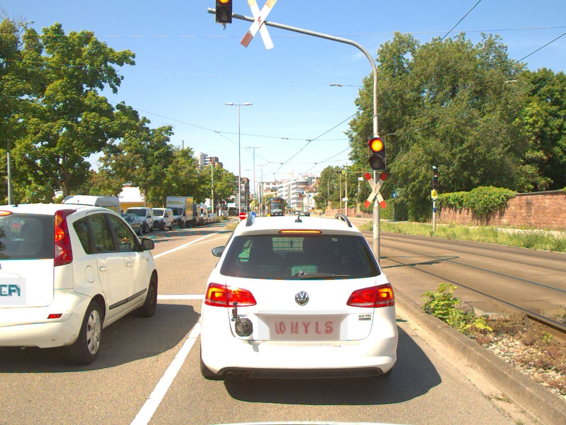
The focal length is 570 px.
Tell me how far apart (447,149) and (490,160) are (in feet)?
17.9

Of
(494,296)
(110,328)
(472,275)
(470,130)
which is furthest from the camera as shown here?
(470,130)

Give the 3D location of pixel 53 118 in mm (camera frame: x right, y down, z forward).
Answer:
(-13571, -5279, 33943)

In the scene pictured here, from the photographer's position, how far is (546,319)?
290 inches

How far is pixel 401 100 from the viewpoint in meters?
55.2

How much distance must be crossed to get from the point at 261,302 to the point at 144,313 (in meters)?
3.94

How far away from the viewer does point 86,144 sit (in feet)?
111

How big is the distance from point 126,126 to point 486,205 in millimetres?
23862

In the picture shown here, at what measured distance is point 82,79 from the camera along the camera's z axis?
3396cm

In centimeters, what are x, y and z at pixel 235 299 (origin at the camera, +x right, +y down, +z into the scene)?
(-38, 66, 454)

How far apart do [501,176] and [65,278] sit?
56.1 meters

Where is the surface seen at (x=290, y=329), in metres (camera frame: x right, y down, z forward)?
(0.05, 0.84, 4.32)

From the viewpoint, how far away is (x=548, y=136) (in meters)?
76.7

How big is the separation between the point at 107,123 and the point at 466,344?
28.9 meters

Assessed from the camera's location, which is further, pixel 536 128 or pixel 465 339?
pixel 536 128

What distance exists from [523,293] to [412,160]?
4433 cm

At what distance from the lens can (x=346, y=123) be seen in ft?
196

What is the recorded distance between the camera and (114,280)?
20.6 feet

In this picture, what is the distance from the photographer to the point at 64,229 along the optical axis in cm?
551

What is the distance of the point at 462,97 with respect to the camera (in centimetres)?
4932

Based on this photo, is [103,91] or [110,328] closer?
[110,328]

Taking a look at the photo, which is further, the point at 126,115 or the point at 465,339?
the point at 126,115

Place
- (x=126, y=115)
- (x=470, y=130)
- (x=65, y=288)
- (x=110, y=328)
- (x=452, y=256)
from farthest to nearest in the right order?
1. (x=470, y=130)
2. (x=126, y=115)
3. (x=452, y=256)
4. (x=110, y=328)
5. (x=65, y=288)
